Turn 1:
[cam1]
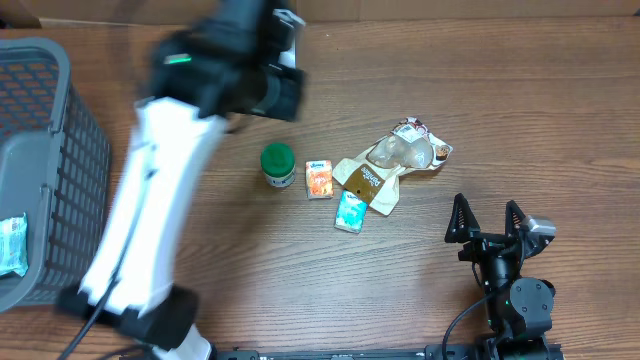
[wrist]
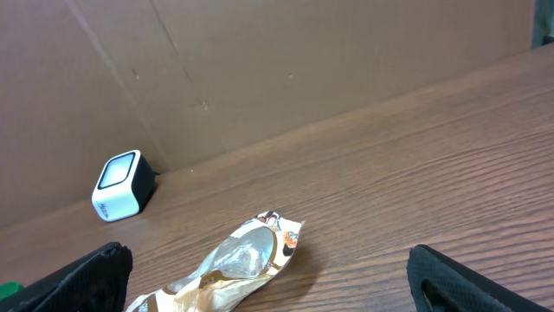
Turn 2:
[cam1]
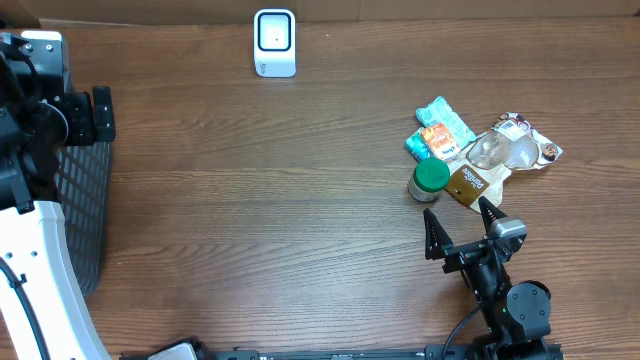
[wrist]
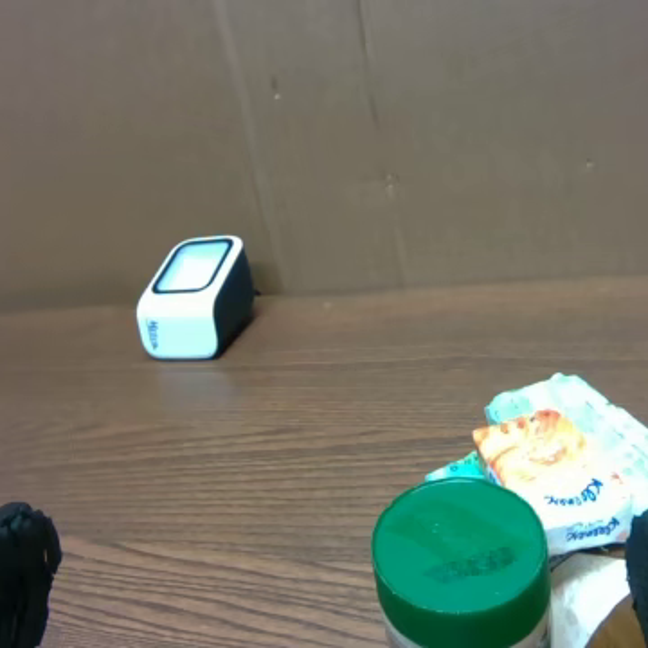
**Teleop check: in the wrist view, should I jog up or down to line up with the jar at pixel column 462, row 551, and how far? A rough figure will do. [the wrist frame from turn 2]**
down by 93 mm

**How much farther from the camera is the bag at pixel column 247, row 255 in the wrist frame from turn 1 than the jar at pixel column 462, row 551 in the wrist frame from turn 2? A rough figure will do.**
63 mm

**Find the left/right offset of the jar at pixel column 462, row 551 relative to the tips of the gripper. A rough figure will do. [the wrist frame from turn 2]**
right by 40 mm

